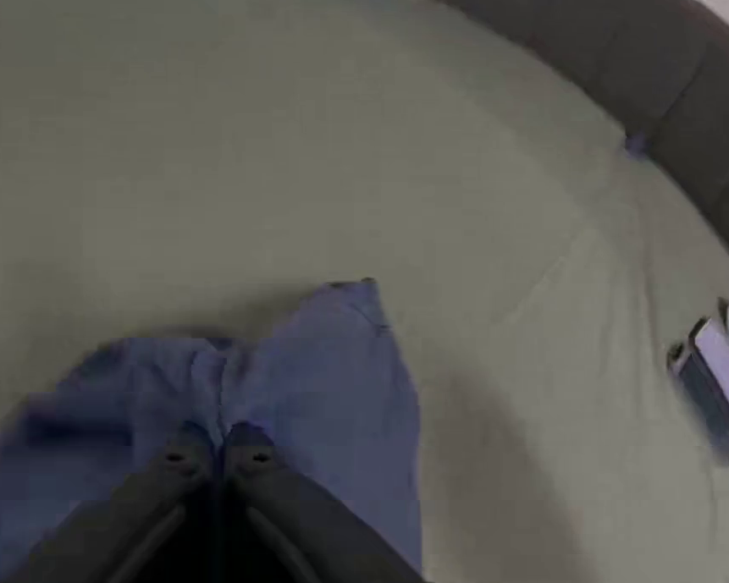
**What's the depth to pixel (570,519) in m? A rough figure will do.**
0.31 m

**hey which is further back, pixel (38,119) or pixel (68,215)**
pixel (38,119)

**Next, the distance between pixel (570,519) and pixel (560,300). Measure in m. A rough figure will do.**
0.20 m

**need distance pixel (196,80) to pixel (110,268)
Measure in m. A rough figure will do.**
0.27 m

**What depth would a depth sensor at the camera report for pixel (110,268) in m? A rough figure will do.**
0.27 m

